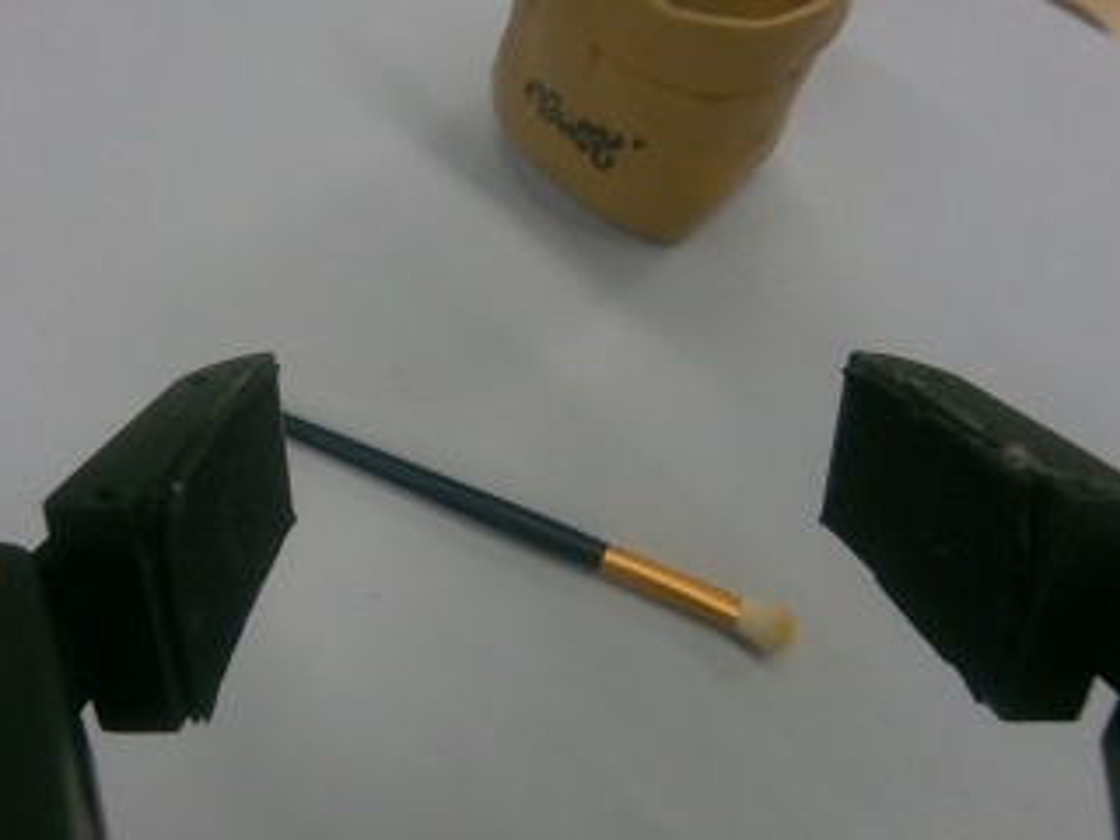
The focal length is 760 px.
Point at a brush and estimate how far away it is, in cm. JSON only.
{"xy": [750, 621], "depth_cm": 17.7}
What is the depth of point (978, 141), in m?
0.245
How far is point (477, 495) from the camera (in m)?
0.190
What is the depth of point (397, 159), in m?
0.235
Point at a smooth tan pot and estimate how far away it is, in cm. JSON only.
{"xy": [645, 85], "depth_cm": 17.5}
